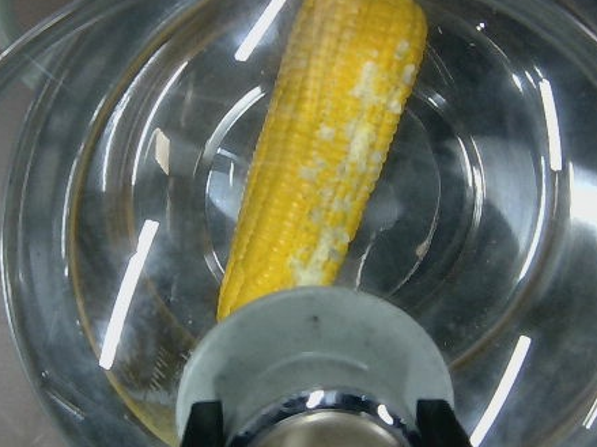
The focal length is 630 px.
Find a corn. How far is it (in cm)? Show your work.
Pixel: (352, 57)
Edges: (260, 137), (379, 175)
Apparent size = sqrt((379 - 260)^2 + (175 - 137)^2) = 125 px
Physical size ≈ 4.9 cm
Depth = focal length * physical size / apparent size = 630 * 4.9 / 125 = 24.7 cm
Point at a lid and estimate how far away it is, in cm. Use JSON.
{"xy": [531, 227], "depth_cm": 28.0}
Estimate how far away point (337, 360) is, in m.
0.144
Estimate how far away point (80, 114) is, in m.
0.198
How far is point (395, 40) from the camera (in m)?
0.227
